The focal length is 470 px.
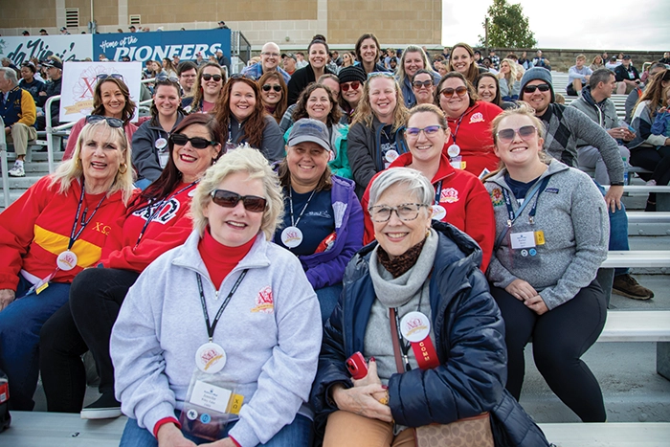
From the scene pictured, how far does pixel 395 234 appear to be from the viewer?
1.82 meters

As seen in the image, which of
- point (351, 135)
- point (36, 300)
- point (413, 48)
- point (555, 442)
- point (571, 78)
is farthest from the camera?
point (571, 78)

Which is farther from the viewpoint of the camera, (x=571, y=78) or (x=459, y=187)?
(x=571, y=78)

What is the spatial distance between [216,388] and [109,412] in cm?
73

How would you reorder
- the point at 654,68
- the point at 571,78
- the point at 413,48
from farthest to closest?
the point at 571,78
the point at 654,68
the point at 413,48

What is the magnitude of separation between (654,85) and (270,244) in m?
5.57

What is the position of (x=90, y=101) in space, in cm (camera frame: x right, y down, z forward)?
(-338, -168, 651)

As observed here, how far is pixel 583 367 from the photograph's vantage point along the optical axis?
2.12 meters

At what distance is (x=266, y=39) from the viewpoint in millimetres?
23578

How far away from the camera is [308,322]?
179 cm

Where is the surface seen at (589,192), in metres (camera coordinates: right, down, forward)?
(1.25, -0.15, 2.31)

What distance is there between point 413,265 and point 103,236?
67.7 inches

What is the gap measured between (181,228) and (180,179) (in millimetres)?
465

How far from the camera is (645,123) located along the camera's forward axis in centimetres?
529

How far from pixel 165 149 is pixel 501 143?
276cm

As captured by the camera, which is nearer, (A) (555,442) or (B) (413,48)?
(A) (555,442)

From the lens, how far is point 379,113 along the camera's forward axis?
12.2ft

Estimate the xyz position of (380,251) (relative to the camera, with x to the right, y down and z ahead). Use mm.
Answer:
(187, 114, 1933)

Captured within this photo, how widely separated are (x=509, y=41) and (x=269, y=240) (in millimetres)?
44016

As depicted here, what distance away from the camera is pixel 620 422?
2188mm

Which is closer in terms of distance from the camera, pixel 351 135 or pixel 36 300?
pixel 36 300

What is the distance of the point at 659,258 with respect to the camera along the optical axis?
10.3ft

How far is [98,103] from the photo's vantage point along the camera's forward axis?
4258 mm
